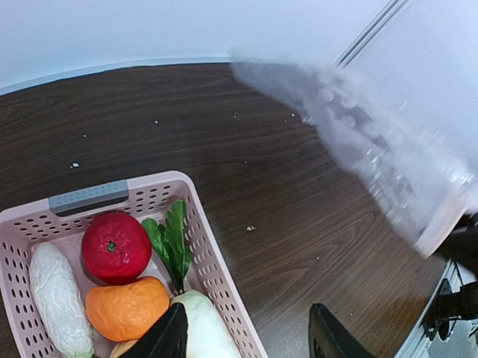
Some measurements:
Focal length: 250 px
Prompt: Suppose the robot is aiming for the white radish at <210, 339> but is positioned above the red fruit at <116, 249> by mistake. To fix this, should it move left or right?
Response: Right.

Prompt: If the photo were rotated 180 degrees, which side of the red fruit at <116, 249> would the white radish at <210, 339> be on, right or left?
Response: Left.

